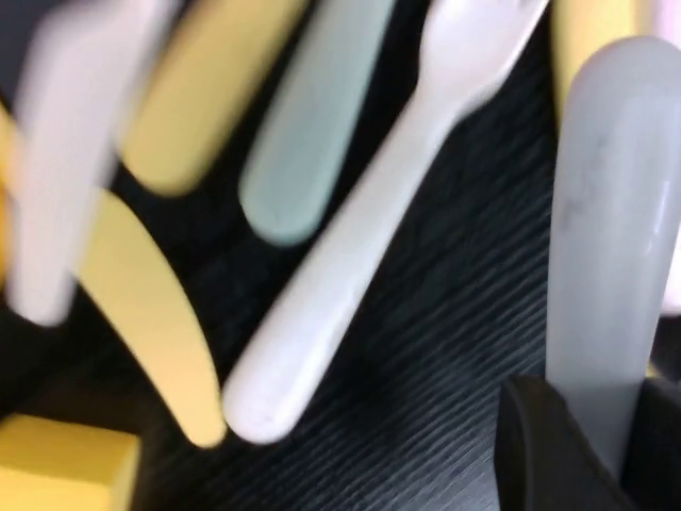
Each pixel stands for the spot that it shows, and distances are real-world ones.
Going straight from point (261, 103) to point (218, 92) covers 0.5 inches.
Going straight from point (276, 237) to point (90, 273) covers 2.1 inches.
Going straight from point (106, 144) to point (243, 163) covers 1.5 inches.
From the viewpoint of this photo, point (55, 234) is 7.0 inches away.
The scene depth at point (276, 237) is 7.3 inches.
From the viewpoint of this photo, point (261, 103) is 7.1 inches away.
